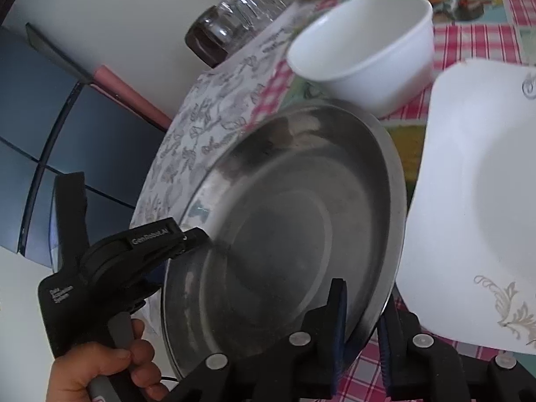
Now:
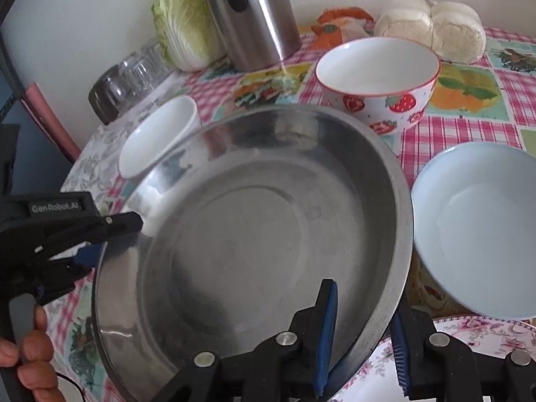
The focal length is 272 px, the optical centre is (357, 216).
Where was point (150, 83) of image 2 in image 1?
[267, 14]
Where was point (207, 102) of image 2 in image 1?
hidden
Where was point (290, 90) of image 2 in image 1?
[494, 2]
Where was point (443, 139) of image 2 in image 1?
out of view
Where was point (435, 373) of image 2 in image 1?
on the gripper
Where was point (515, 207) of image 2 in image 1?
out of view
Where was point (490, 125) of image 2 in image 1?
out of view
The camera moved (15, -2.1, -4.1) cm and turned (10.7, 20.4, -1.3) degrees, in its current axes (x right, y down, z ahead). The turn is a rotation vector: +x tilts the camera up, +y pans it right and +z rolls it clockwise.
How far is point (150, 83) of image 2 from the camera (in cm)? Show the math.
Same point in image 1: (267, 14)
Lens distortion: too large to triangulate
Depth ~ 39.5 cm
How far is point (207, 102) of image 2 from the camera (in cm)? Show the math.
Same point in image 1: hidden, so can't triangulate
Depth ~ 33.3 cm
